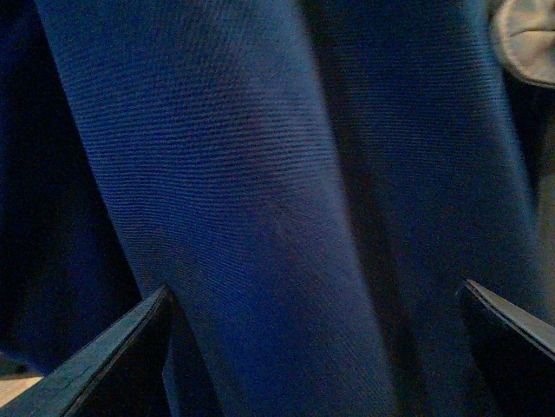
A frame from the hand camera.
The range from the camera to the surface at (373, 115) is 10.1 cm.
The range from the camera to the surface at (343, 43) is 9.5 cm.
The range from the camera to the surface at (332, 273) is 8.0 cm.
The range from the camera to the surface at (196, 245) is 8.5 cm.
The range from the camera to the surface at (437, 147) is 10.1 cm.
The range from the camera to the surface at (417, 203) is 10.8 cm.
